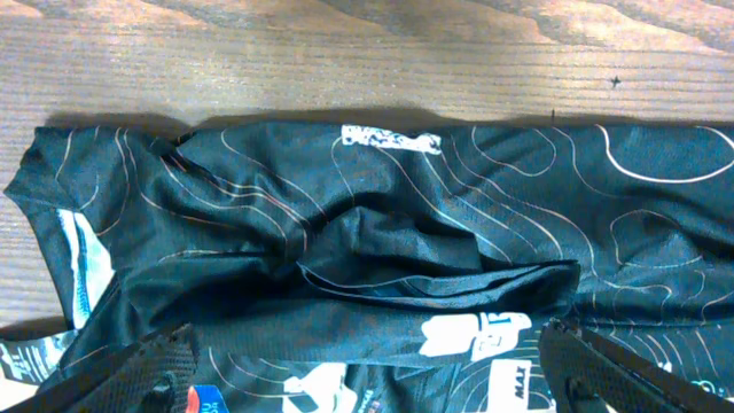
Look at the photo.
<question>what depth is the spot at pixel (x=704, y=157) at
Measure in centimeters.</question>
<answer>20.8 centimeters</answer>
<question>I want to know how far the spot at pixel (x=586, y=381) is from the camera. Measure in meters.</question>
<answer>0.078 meters</answer>
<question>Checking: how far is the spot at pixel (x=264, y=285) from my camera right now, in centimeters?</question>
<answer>19.7 centimeters</answer>
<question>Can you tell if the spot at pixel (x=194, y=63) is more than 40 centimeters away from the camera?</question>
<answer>no</answer>
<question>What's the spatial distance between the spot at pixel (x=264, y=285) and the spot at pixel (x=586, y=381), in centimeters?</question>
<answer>15.7 centimeters</answer>
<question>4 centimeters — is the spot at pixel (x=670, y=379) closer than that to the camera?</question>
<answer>no</answer>
